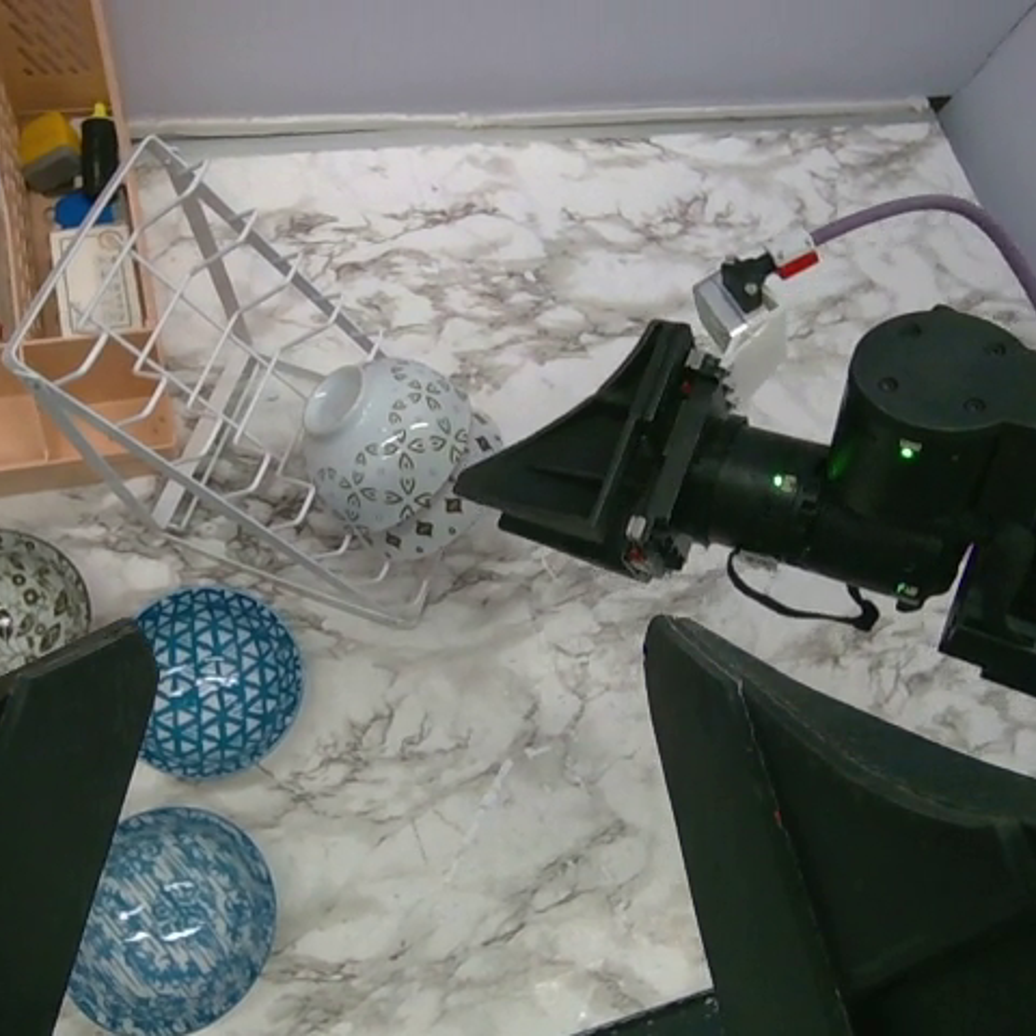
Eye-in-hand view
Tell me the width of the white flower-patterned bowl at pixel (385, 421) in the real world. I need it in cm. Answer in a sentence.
The width of the white flower-patterned bowl at pixel (385, 421) is 10.2 centimetres.
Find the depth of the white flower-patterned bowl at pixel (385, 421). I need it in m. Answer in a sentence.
Relative to the camera, the white flower-patterned bowl at pixel (385, 421) sits at a depth of 0.477 metres.
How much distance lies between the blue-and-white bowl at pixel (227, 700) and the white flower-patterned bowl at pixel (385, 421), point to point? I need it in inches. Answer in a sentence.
The white flower-patterned bowl at pixel (385, 421) lies at a distance from the blue-and-white bowl at pixel (227, 700) of about 7.8 inches.
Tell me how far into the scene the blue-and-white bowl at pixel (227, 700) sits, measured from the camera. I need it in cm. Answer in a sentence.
The blue-and-white bowl at pixel (227, 700) sits 52.2 centimetres from the camera.
